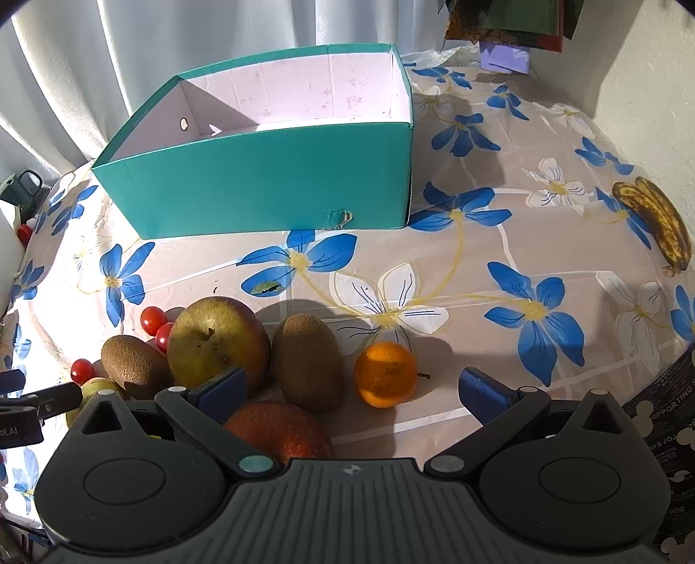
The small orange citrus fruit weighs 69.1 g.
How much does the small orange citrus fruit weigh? 69.1 g
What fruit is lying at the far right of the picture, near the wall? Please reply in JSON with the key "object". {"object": "bananas"}
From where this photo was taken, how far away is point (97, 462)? 4.4 centimetres
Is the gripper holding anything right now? No, its jaws are open and it isn't holding anything.
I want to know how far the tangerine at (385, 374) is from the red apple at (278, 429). 7.0 centimetres
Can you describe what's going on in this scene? A table covered with a blue and white floral cloth holds an assortment of fruit, including apples, kiwis, small red tomatoes and an orange citrus fruit, with spotted bananas off to one side. An open teal box with a pale interior sits towards the back, in front of a light curtain. A dark two-fingered gripper reaches in from the bottom of the view.
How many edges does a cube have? A cube has twelve edges.
